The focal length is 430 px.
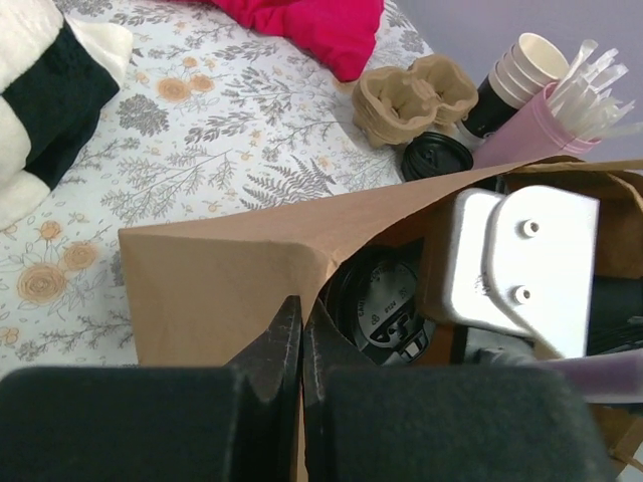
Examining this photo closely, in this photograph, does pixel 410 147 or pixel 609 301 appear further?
pixel 410 147

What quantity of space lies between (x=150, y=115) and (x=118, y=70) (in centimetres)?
5.9

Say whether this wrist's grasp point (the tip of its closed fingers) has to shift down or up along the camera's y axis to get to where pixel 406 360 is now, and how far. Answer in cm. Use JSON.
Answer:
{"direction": "down", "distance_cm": 6.2}

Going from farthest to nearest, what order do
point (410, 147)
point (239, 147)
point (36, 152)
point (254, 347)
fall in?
1. point (410, 147)
2. point (239, 147)
3. point (36, 152)
4. point (254, 347)

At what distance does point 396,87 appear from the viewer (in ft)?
2.065

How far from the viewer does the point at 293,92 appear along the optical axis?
2.061 ft

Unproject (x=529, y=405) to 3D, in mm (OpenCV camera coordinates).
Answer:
(16, 12, 32)

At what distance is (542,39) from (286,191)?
1.455ft

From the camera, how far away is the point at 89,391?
0.105ft

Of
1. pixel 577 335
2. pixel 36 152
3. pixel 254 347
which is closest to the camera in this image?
pixel 254 347

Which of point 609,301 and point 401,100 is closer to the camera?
point 609,301

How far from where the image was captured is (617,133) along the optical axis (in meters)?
0.544

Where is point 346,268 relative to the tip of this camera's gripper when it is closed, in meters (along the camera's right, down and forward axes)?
(0.022, -0.002, 0.134)

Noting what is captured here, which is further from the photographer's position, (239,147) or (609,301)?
(239,147)

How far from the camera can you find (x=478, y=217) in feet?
0.427

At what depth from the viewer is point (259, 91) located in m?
0.603

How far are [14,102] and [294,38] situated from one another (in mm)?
434

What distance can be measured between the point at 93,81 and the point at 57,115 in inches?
2.51

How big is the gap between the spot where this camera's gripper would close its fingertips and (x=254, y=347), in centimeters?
5.4

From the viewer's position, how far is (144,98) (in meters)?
0.526

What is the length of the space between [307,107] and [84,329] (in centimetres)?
41.2

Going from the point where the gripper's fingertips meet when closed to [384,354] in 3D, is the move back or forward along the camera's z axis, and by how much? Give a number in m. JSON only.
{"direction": "forward", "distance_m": 0.141}

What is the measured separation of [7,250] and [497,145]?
631 mm

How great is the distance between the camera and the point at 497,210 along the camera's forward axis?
129 mm

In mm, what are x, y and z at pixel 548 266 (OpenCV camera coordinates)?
(66, 8, 127)

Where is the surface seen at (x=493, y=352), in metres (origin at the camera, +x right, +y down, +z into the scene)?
(0.048, 0.031, 0.121)

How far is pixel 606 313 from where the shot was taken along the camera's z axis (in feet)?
0.576
